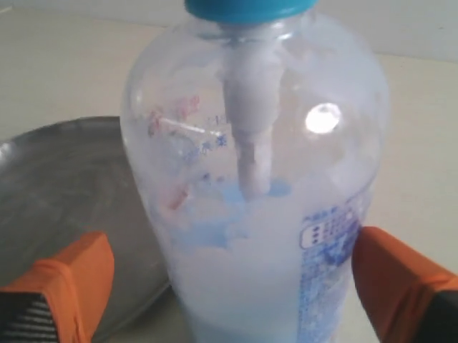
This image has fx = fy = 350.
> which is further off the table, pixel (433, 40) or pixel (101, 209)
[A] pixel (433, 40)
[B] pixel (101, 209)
A
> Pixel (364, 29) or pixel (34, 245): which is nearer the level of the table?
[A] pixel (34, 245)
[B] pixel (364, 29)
A
